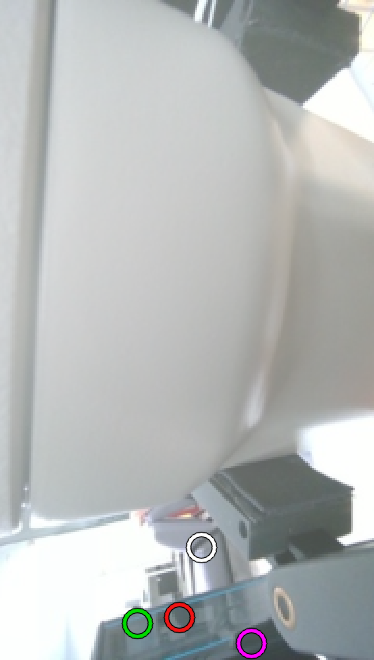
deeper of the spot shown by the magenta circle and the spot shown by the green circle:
the spot shown by the green circle
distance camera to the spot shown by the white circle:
3.04 meters
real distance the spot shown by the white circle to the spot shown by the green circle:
1.85 meters
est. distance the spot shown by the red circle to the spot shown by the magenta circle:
0.43 meters
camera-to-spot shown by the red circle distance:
1.38 meters
